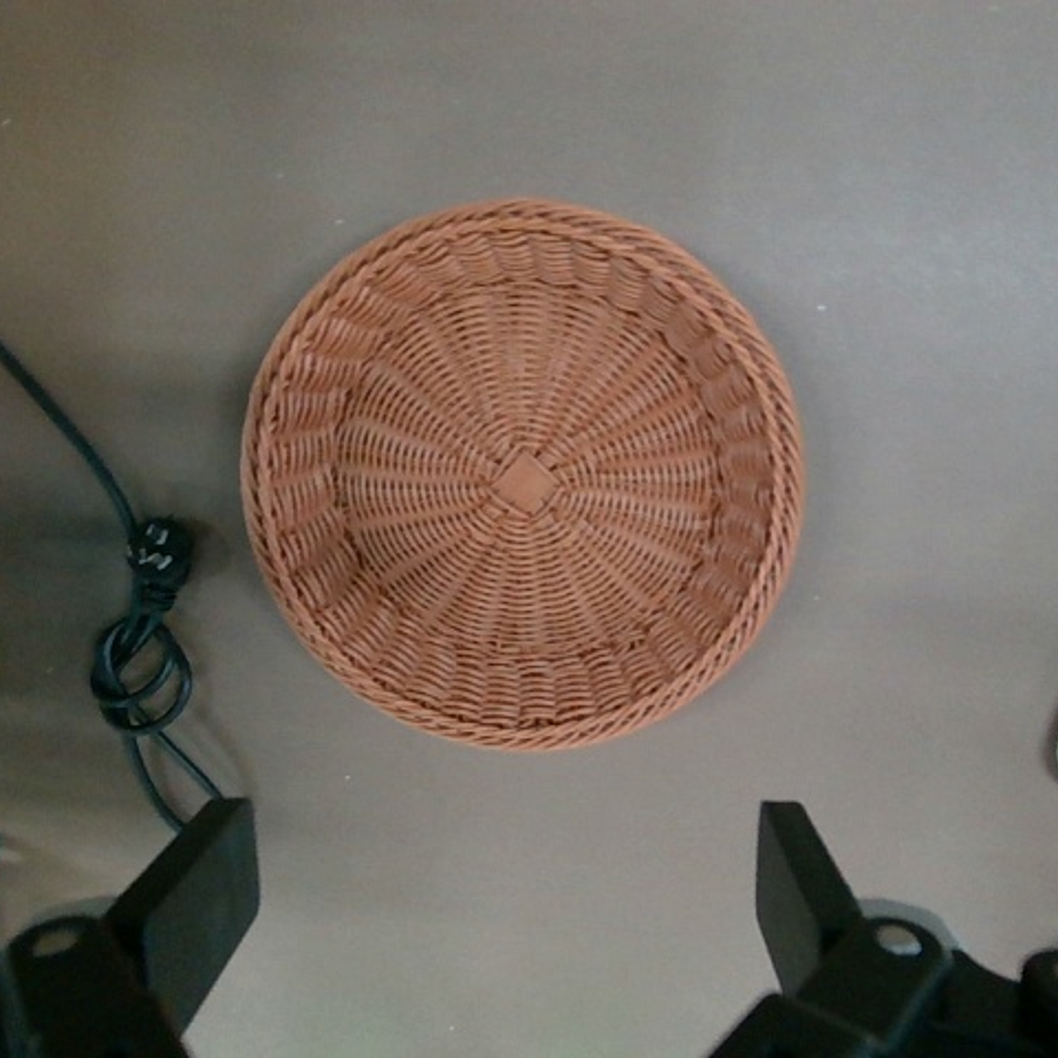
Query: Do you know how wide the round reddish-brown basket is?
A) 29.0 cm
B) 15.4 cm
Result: A) 29.0 cm
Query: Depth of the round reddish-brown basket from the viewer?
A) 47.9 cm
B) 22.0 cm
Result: A) 47.9 cm
